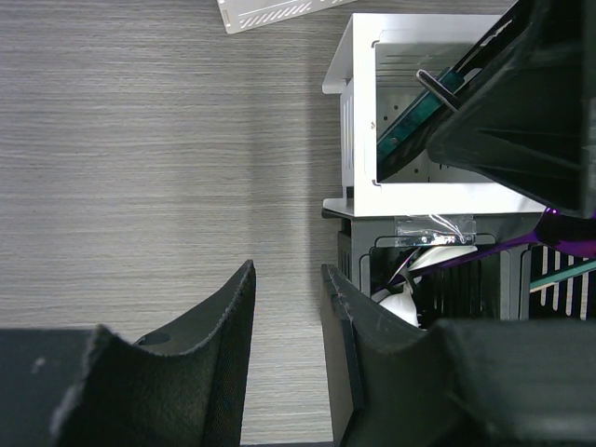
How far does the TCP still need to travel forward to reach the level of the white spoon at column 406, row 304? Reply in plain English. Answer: 20 mm.
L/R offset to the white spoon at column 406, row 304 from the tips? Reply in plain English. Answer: It's 67 mm right.
